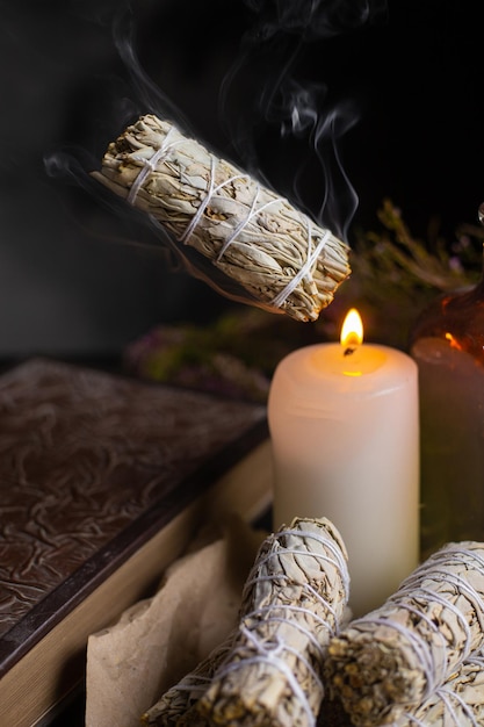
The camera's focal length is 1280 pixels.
I want to know how far the white pillar candle is from the camera.
About 56.5cm
How far from the camera would you say the white sage smudge stick at 226,221 is?
About 51.9cm
Can you tell how much farther the camera is from the point at 203,410 than from the point at 339,443?
About 15.3cm
What's the range from the camera to the candle flame at 352,331?
About 58.2cm
What is the distance between the camera and the point at 395,383?
About 55.9cm
What's the range from the camera to the point at 450,524?
About 61.5cm
If I drew a straight line from the white sage smudge stick at 226,221 to the candle flame at 352,331, how long would it be?
About 9.5cm
